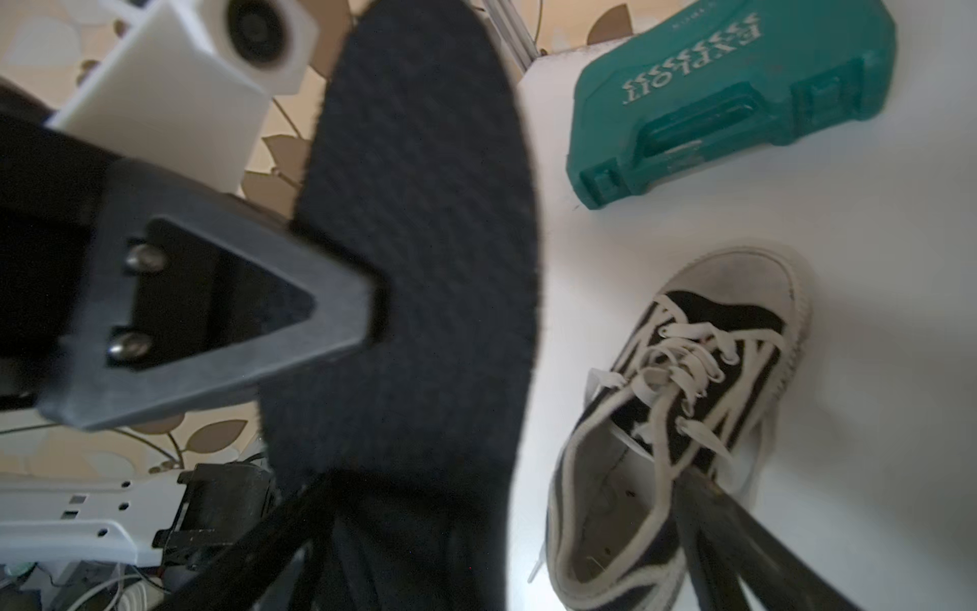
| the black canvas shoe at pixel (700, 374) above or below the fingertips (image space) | above |
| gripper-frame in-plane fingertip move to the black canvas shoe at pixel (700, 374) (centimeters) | right: 11.3, then down: 3.1 |
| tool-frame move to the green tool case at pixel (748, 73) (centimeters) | right: 20.0, then up: 11.7, then forward: 25.8 |
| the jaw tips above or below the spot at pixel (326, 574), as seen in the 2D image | above |
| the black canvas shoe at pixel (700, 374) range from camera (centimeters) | 19.0 |
